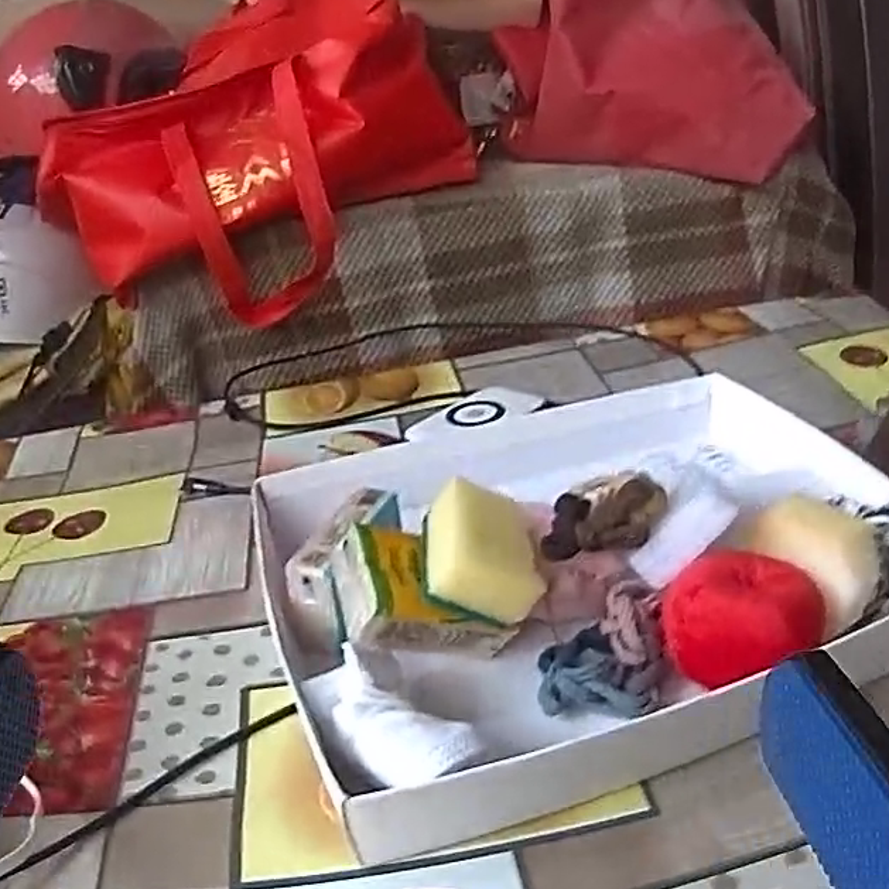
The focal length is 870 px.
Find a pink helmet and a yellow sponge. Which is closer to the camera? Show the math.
Pink helmet: pixel (72, 69), depth ≈ 80.1 cm
Yellow sponge: pixel (482, 550), depth ≈ 34.2 cm
Compare the depths: 34.2 < 80.1
Answer: yellow sponge
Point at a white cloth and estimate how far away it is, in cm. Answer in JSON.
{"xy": [404, 727], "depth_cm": 30.4}
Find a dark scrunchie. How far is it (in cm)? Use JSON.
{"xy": [609, 510], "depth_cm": 35.9}
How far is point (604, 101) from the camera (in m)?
0.753
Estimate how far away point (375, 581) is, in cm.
34.4
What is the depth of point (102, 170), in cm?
75.9
